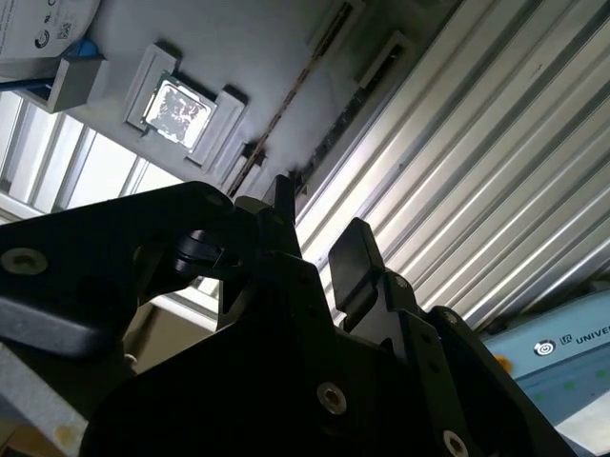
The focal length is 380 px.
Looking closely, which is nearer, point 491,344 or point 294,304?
point 294,304

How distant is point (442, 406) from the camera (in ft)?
0.235

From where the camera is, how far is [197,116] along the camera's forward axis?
23.8 cm

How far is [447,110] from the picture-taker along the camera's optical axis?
0.254 m

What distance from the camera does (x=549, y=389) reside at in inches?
13.30

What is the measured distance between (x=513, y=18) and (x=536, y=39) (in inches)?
0.82

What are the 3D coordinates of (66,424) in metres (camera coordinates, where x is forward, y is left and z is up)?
(0.057, 0.037, -0.030)

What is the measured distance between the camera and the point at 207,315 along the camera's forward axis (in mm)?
339

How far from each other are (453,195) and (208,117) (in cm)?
18.4

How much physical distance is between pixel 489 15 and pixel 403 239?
0.160 m

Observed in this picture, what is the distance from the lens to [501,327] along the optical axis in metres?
0.332

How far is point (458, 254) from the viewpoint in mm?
307

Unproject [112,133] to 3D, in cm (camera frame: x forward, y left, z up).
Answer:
(25.4, 13.0, 6.4)

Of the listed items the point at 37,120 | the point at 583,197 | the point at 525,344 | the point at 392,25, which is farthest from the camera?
the point at 525,344

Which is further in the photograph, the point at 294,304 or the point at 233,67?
the point at 233,67

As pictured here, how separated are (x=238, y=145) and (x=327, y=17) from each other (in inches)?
3.78

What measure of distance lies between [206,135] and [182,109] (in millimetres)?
22

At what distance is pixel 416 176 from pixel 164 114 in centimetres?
17.8

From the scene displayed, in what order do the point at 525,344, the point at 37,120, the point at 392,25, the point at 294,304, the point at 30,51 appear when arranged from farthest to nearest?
the point at 525,344
the point at 37,120
the point at 392,25
the point at 30,51
the point at 294,304

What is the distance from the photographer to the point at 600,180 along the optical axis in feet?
0.907

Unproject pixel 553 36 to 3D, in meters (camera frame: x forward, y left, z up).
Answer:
(0.232, -0.155, 0.119)

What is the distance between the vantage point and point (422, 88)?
247 millimetres
